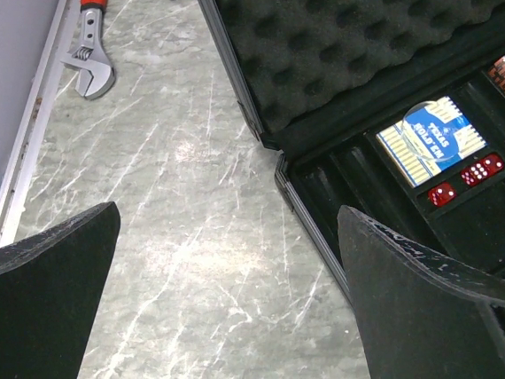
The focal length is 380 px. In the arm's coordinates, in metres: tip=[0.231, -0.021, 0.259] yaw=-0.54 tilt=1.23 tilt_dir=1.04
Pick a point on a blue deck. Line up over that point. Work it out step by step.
Blue deck: pixel (432, 139)
Where the gripper would land: (242, 268)
Gap right in the image ≈ 0.192 m
Gap up in the image ≈ 0.123 m
Image right, in the arm's axes = (cos(yaw), sin(yaw)) = (cos(-0.54), sin(-0.54)) = (0.858, -0.514)
Image up, in the arm's axes = (-sin(yaw), cos(yaw)) = (0.514, 0.858)
Move = gap right × image right + gap up × image up = 0.192 × (0.858, -0.514) + 0.123 × (0.514, 0.858) = (0.228, 0.007) m
Target = tip + move = (0.231, -0.021) + (0.228, 0.007) = (0.459, -0.014) m
Distance to move = √(0.228² + 0.007²) = 0.228 m
Lined up already (within 0.02 m)? 0.228 ≥ 0.02, so no
